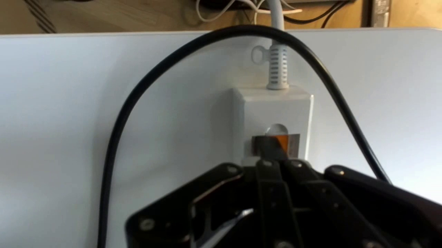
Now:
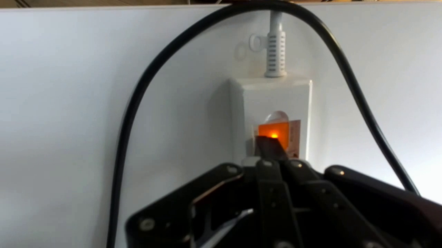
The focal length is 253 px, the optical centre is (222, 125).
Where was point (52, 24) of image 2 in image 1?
[50, 48]
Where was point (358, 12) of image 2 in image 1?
[349, 39]
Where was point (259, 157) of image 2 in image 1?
on the gripper
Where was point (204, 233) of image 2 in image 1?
on the gripper
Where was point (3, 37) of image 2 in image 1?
[4, 60]
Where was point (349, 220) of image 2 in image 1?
on the gripper
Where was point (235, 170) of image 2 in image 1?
on the gripper
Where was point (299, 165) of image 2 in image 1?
on the gripper
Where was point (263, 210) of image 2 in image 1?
on the gripper
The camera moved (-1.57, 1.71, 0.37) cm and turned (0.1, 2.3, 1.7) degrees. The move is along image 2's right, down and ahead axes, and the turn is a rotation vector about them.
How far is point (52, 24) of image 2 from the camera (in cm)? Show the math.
Same point in image 1: (50, 48)
Lens distortion: small
With the camera's turn undone = (50, 48) rotated by (-0.1, -2.3, -1.7) degrees = (33, 52)
Shift in y = 52 - 24 = 28 px
Pixels from centre = 52 - 125 = -73 px
Depth = (focal length * move down - pixels from centre * move ahead) / shift = (253 * 1.71 - (-73) * 0.37) / 28 = (432.63 - (-27.01)) / 28 = 459.64 / 28 = 16.4 cm
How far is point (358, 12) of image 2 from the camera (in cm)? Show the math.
Same point in image 1: (349, 39)
Lens distortion: small
With the camera's turn undone = (349, 39) rotated by (-0.1, -2.3, -1.7) degrees = (334, 38)
Shift in y = 38 - 12 = 26 px
Pixels from centre = 38 - 125 = -87 px
Depth = (focal length * move down - pixels from centre * move ahead) / shift = (253 * 1.71 - (-87) * 0.37) / 26 = (432.63 - (-32.19)) / 26 = 464.82 / 26 = 17.9 cm
